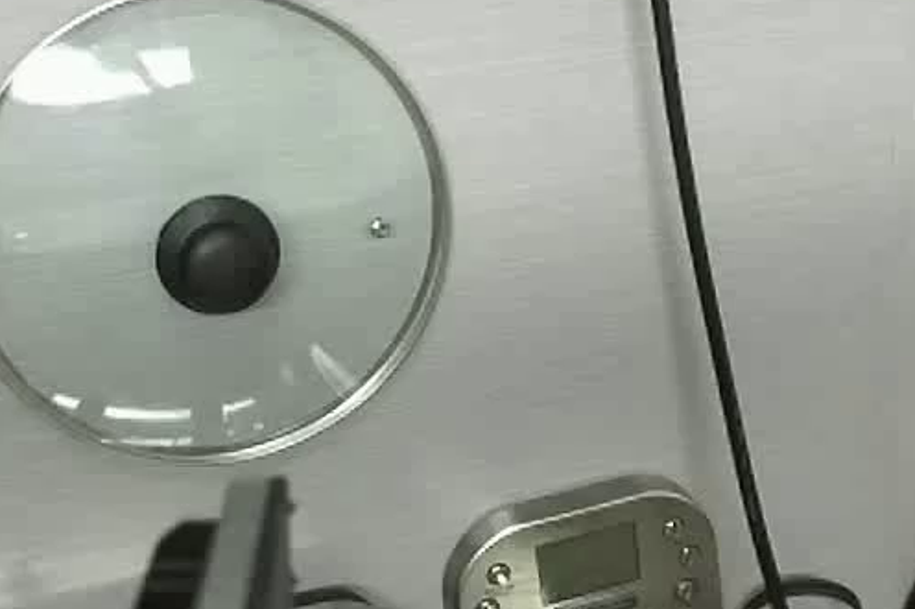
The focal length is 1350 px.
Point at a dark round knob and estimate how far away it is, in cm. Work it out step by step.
Pixel: (220, 244)
Opposite edges: (155, 254), (279, 254)
Size in pixels = 279 - 155 = 124 px
Actual size: about 6.0 cm
Depth = focal length * actual size / size in pixels = 1350 * 6.0 / 124 = 65.3 cm
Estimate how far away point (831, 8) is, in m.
0.707
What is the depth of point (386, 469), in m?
0.752
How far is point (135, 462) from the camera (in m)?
0.712
